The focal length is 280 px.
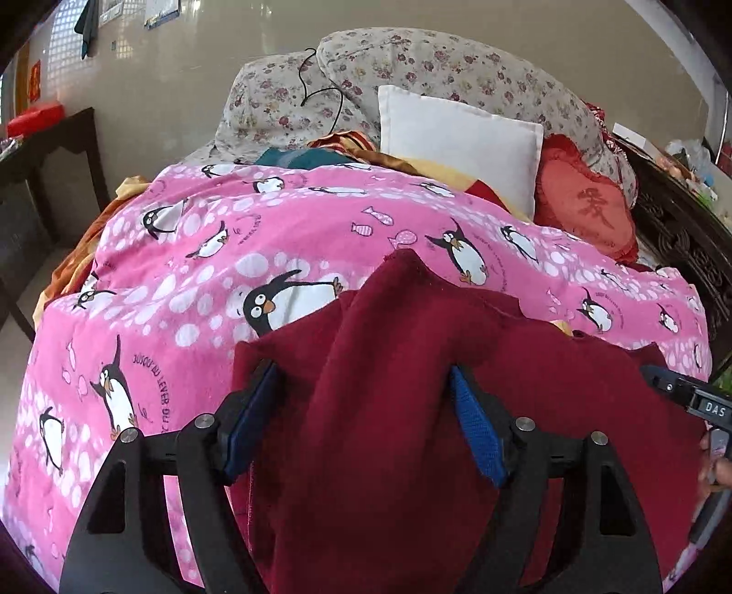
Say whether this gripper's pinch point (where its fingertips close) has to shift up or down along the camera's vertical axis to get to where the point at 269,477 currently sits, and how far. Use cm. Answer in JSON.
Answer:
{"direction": "down", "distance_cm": 3.0}

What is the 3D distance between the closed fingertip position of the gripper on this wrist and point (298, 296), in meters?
0.05

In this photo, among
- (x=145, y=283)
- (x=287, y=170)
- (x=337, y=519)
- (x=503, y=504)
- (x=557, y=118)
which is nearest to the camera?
(x=503, y=504)

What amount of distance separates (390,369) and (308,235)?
0.10 metres

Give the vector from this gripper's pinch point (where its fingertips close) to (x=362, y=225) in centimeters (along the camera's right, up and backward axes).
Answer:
(0.0, 8.2, -4.6)

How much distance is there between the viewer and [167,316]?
123mm

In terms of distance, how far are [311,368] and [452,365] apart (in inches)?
2.23

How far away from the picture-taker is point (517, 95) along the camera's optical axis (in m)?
0.50

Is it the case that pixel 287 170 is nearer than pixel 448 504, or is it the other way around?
pixel 448 504

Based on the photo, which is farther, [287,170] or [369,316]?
[287,170]

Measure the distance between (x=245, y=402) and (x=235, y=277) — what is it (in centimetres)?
8.4

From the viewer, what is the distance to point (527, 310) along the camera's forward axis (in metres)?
0.19

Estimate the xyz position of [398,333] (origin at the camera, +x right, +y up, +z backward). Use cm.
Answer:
(1.4, -1.3, -11.0)

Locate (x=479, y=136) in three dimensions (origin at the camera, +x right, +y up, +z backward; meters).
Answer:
(0.244, 0.340, -0.484)

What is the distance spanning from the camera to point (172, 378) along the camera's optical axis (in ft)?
0.35

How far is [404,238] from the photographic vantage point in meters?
0.18

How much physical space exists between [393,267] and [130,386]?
5.64 inches

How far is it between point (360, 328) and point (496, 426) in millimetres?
59

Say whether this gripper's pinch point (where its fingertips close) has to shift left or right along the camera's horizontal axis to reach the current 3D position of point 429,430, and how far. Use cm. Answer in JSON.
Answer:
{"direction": "right", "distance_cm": 2.5}

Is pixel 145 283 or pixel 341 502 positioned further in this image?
pixel 145 283

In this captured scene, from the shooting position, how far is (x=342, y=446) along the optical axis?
8.8 cm

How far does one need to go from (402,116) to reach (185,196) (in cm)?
45.8

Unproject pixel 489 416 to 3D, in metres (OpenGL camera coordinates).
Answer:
(0.040, -0.037, -0.077)

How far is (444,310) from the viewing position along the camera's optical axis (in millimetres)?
119

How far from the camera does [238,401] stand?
0.265ft

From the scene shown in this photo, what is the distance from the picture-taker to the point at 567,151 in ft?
1.79

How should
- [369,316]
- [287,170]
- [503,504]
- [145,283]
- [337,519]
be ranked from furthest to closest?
[287,170] > [145,283] > [369,316] > [337,519] > [503,504]
